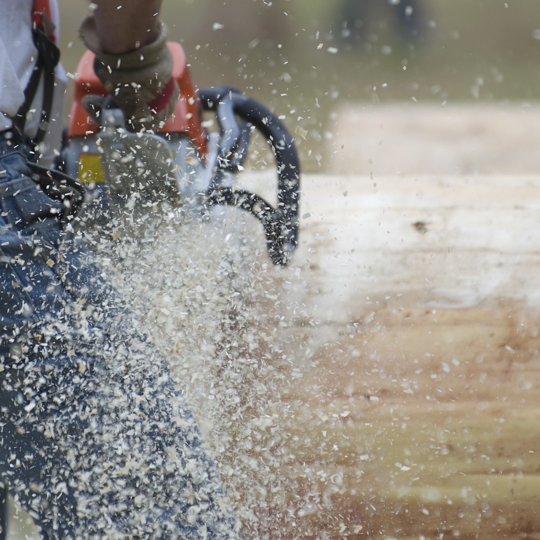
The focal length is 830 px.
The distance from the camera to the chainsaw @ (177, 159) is 110.8 cm.
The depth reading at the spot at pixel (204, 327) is 101.8 cm.
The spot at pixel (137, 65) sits 87.8 cm from the camera.
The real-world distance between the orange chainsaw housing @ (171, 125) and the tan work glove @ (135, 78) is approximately 23.6 cm.
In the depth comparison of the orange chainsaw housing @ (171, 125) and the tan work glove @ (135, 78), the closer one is the tan work glove.
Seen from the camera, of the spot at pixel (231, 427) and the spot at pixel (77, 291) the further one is the spot at pixel (231, 427).
